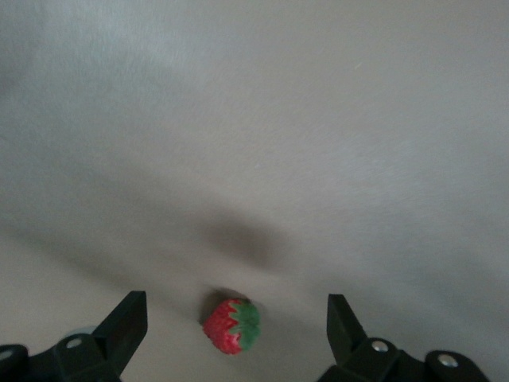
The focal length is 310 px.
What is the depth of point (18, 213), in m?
0.188
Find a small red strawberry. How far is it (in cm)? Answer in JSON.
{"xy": [232, 328], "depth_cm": 18.8}
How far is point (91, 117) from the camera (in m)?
0.180
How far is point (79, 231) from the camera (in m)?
0.191
